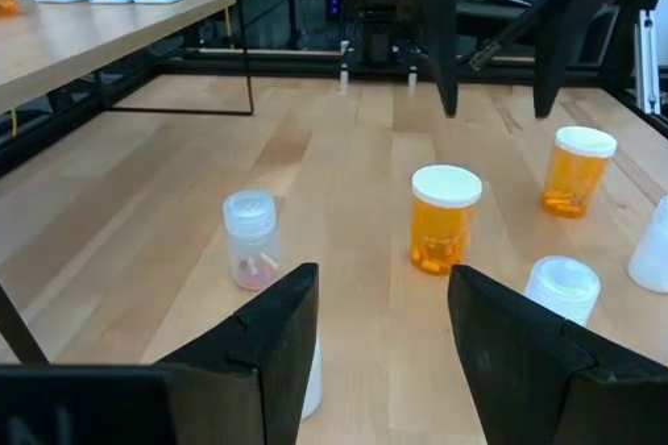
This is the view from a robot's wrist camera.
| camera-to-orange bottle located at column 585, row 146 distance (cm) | 33.3 |
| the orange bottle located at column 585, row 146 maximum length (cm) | 7.5 |
